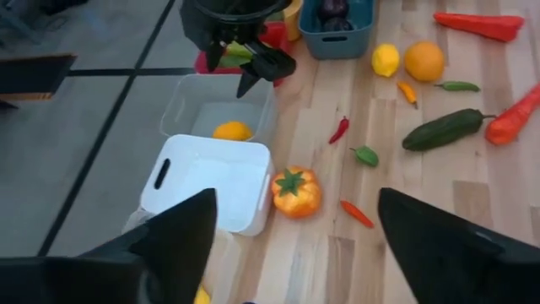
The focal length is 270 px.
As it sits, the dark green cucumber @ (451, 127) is 0.033 m tall.
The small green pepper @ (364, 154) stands 0.022 m high.
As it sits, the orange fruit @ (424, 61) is 0.052 m tall.
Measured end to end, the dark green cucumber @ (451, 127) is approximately 0.130 m.
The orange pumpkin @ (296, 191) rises 0.064 m from the table.
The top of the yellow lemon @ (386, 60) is 0.044 m above the table.
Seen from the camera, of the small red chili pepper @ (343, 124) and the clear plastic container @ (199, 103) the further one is the clear plastic container.
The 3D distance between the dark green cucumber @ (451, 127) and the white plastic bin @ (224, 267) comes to 0.417 m.
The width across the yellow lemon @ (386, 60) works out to 0.048 m.
